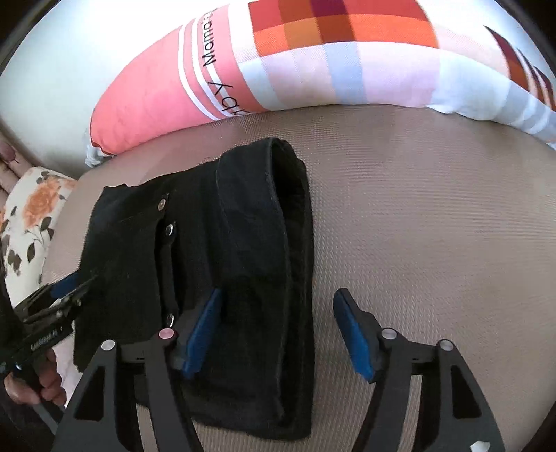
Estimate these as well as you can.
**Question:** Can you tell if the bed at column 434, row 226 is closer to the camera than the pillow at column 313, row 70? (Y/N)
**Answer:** Y

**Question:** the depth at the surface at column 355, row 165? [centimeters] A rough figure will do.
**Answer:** 16 cm

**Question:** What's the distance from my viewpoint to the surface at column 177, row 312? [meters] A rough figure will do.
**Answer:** 0.12 m

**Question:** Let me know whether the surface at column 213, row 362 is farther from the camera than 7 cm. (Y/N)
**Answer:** Y

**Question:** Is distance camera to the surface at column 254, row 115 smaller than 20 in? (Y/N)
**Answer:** Y

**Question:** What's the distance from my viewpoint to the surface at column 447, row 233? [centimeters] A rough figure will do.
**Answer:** 12 cm

